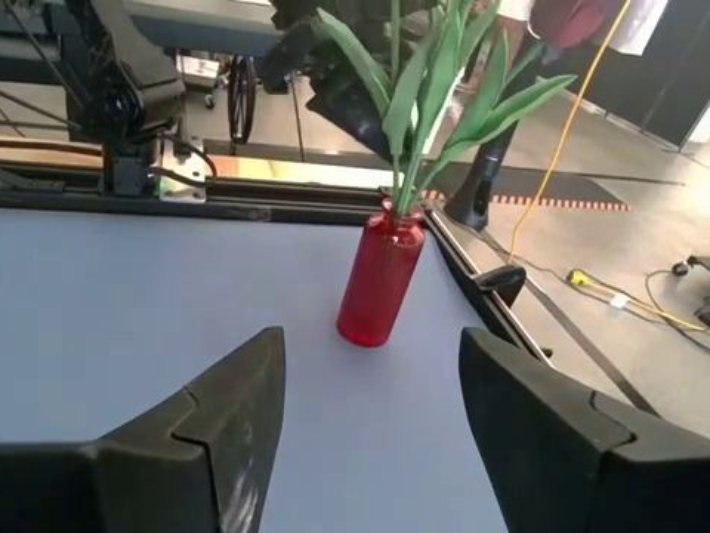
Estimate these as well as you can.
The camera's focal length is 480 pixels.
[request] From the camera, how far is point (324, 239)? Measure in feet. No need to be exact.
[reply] 2 ft.
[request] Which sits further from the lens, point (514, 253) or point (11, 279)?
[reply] Point (514, 253).
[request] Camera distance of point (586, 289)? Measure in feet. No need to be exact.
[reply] 8 ft.
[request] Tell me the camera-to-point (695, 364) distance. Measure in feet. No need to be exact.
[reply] 7 ft.
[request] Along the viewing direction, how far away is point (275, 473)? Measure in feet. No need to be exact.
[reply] 1 ft.
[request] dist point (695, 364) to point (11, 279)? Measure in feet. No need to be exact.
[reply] 9 ft.
